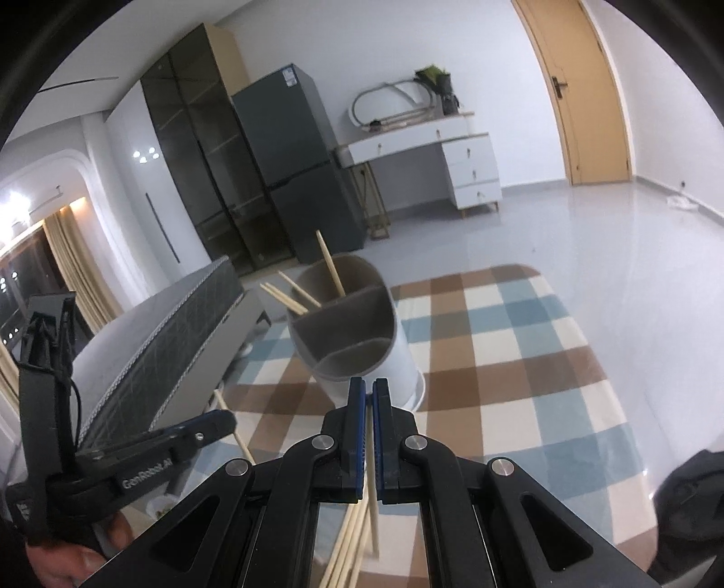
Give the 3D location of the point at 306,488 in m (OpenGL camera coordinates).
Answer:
(-0.016, -0.044, -0.060)

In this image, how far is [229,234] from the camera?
2.00m

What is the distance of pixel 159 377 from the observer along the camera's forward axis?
2.238 feet

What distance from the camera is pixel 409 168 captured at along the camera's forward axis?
6.691 ft

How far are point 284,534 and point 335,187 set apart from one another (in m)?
1.86

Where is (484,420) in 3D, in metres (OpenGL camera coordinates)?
(0.128, -0.119, -0.275)

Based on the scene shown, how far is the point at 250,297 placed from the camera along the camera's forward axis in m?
1.21

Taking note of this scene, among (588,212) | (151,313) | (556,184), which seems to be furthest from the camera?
(556,184)

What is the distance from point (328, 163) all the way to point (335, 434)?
5.928 ft

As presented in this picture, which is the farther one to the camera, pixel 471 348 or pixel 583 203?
pixel 583 203

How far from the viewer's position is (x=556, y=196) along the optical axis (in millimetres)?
1739

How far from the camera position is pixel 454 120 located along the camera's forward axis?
1.39m

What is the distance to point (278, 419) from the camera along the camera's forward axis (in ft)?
1.24

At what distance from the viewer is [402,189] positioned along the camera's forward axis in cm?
215.2

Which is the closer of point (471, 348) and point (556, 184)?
point (471, 348)

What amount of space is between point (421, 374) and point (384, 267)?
126.2cm

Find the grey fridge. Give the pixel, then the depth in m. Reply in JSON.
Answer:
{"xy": [290, 136], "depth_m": 1.469}

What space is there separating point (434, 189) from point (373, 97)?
0.92 metres
